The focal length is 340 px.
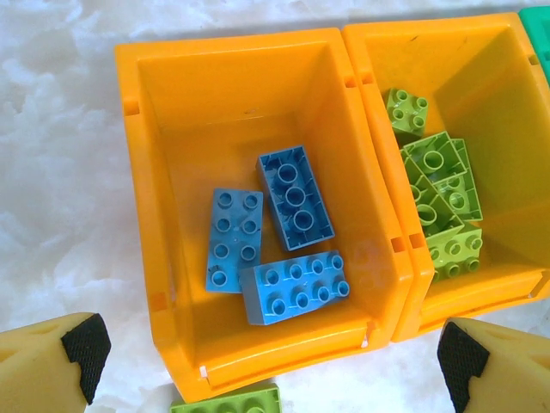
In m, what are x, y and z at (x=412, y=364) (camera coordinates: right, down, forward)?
(0.098, 0.106, 0.230)

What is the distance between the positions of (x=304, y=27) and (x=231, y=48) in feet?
0.418

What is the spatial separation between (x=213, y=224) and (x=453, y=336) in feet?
0.480

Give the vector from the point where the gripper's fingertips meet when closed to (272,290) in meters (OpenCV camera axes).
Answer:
(0.001, 0.010, 0.091)

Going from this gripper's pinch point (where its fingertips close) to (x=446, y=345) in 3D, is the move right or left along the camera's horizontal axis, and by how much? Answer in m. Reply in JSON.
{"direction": "right", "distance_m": 0.048}

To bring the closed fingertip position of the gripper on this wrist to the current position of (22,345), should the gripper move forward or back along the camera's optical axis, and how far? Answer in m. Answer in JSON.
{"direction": "back", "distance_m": 0.022}

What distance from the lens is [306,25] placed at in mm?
276

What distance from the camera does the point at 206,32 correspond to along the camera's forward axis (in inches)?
10.26

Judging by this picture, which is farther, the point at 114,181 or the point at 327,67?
the point at 114,181

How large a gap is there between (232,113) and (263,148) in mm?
33

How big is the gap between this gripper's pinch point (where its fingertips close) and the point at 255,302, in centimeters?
9.2

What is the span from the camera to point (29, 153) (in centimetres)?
22.1

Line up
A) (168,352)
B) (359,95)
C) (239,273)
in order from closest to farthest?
1. (168,352)
2. (359,95)
3. (239,273)

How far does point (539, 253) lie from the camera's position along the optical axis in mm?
210

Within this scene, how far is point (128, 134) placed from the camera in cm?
15.5

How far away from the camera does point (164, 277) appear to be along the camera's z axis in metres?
0.144

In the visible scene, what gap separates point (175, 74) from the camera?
0.603ft

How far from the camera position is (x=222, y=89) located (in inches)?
8.16

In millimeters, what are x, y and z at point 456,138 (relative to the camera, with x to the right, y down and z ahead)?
(135, -51, 242)

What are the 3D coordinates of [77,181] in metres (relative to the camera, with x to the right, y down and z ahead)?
(-0.126, -0.018, 0.222)

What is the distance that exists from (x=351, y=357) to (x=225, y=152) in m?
0.164

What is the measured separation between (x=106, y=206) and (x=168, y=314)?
0.371 feet

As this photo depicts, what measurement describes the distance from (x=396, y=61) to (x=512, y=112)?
0.261 feet

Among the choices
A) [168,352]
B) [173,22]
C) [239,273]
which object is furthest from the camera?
[173,22]

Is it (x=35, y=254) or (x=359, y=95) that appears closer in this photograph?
(x=359, y=95)

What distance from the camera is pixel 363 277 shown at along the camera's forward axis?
0.191 m

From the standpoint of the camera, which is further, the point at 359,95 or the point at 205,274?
the point at 205,274
